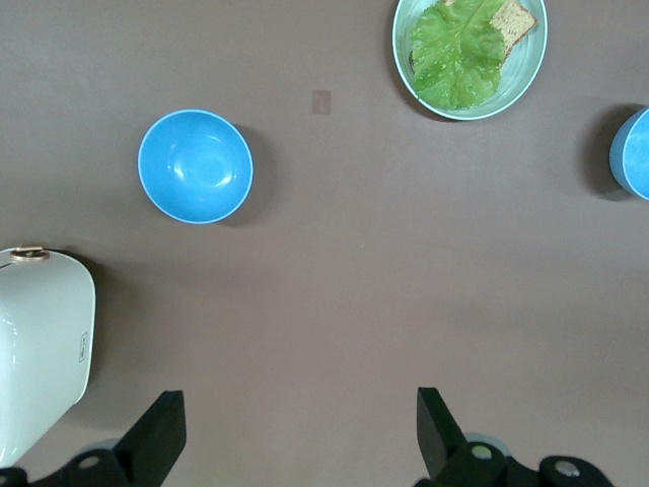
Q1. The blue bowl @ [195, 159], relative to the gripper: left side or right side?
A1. Should be left.

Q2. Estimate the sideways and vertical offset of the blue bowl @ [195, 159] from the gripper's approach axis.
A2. It's 16.3 cm to the left and 14.6 cm up.

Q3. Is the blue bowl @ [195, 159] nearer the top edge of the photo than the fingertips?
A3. Yes.

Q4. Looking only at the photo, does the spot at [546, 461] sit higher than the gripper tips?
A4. No.

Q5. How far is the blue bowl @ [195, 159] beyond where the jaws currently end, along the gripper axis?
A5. Still 36.1 cm.

